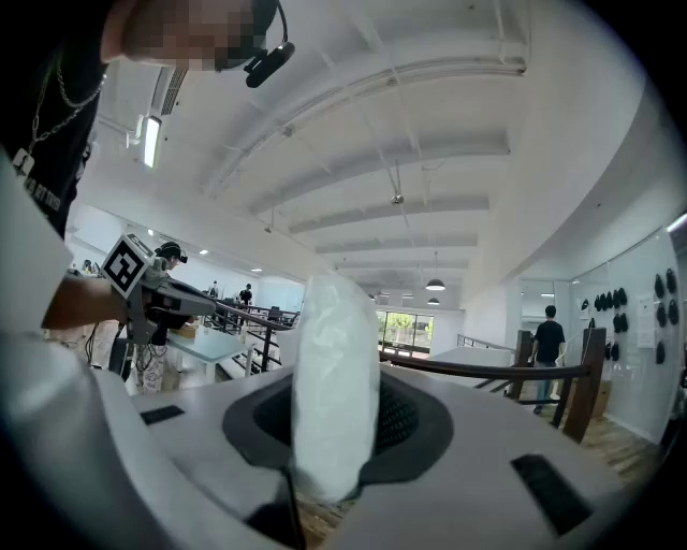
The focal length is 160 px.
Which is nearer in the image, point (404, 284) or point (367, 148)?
point (367, 148)

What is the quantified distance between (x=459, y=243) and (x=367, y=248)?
8.745 feet

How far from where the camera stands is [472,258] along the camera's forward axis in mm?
4101

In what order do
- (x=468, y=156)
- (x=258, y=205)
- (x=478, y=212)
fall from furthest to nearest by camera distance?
(x=258, y=205)
(x=478, y=212)
(x=468, y=156)

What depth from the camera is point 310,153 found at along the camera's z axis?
2.18 metres

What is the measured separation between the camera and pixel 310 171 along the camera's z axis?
2578mm

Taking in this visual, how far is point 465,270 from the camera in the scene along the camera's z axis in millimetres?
4794

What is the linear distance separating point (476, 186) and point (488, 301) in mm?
2468

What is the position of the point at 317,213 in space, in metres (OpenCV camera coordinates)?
(-0.681, -1.638, 3.965)

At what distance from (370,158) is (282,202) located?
6.709 ft

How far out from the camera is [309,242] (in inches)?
222.57

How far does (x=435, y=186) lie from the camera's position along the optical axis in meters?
2.49

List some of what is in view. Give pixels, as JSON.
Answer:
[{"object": "tissue pack", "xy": [336, 375]}]

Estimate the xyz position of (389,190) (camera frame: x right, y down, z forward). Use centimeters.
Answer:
(87.9, -168.1, 287.6)

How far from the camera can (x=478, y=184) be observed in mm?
2126

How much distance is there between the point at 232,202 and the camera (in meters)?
3.53

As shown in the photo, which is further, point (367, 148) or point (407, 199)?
point (407, 199)

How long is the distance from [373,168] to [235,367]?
143.06 inches
